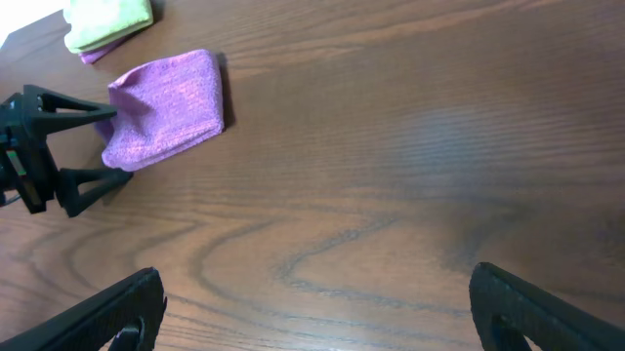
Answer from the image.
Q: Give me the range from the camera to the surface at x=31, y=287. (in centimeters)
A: ~39.3 centimeters
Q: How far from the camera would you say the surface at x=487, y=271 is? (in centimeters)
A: ~8.3 centimeters
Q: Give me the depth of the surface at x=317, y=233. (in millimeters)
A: ~268 millimeters
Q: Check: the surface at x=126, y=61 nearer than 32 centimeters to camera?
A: nope
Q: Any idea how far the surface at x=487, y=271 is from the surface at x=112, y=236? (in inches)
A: ~15.8 inches
